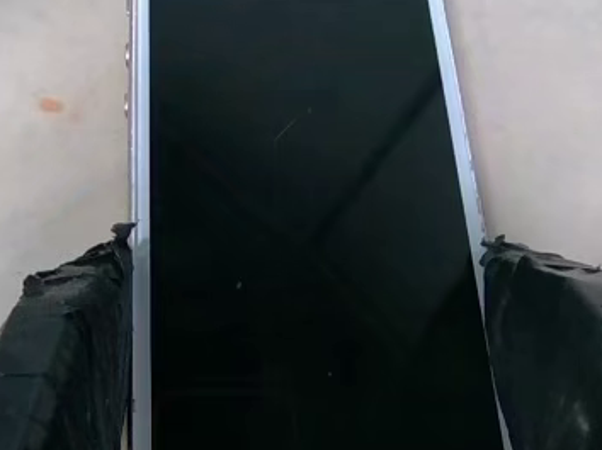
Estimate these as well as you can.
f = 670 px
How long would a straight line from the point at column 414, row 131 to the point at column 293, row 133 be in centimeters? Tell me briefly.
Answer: Roughly 2.1 centimetres.
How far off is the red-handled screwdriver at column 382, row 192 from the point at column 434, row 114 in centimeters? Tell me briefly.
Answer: I can't tell, because I don't see any red-handled screwdriver.
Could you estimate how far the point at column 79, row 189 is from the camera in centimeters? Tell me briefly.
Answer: Looks like 11.2 centimetres.
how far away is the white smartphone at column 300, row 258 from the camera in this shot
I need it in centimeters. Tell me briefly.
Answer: It's roughly 10.3 centimetres from the lens.
